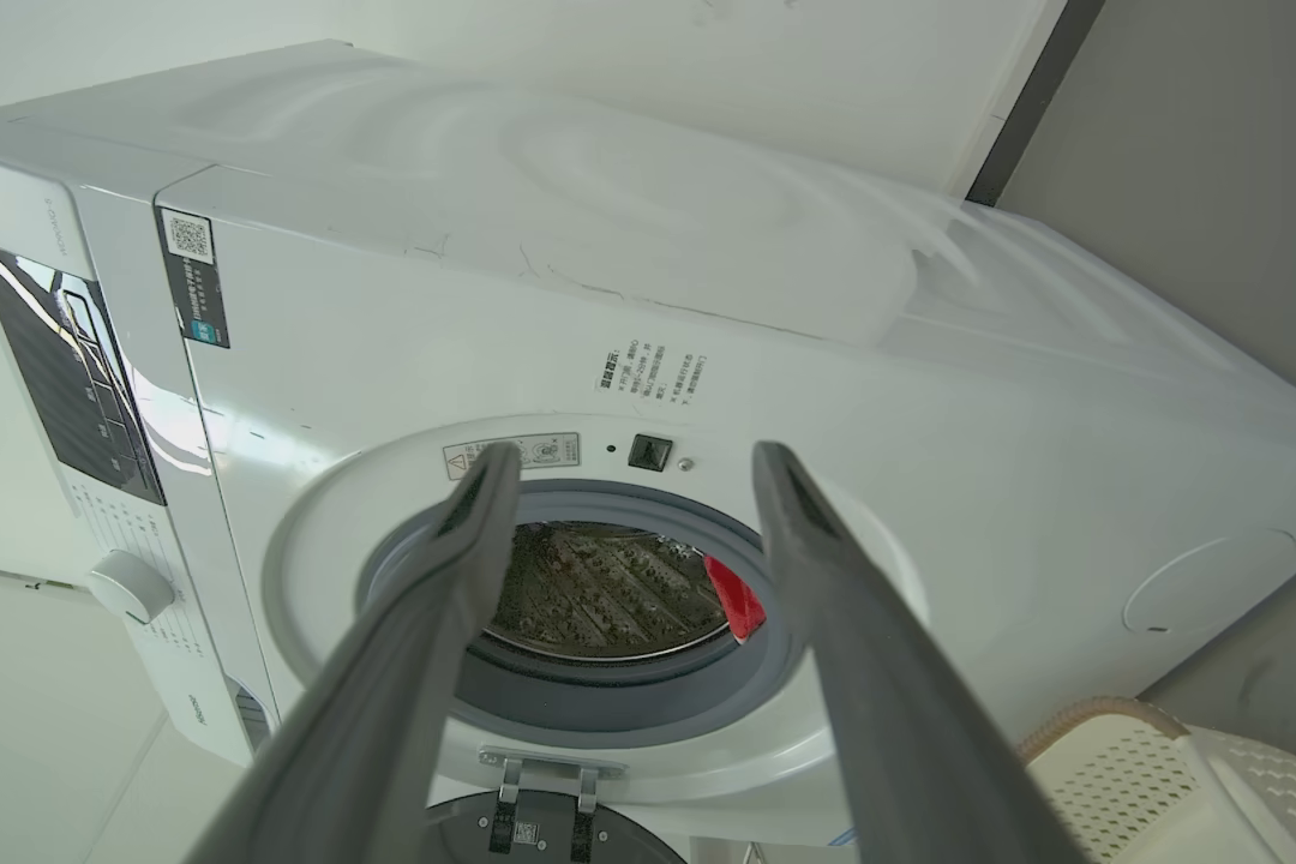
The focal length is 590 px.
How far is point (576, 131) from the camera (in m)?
0.533
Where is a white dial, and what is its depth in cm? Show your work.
Pixel: (131, 589)
Opposite edges: (102, 560), (157, 615)
Span in pixels = sqrt((157 - 102)**2 + (615 - 560)**2) = 78 px
True span ~ 5.3 cm
Depth = focal length * true span / span in pixels = 590 * 5.3 / 78 = 40.1 cm
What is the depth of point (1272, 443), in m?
0.318
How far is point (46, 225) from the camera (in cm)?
26.1
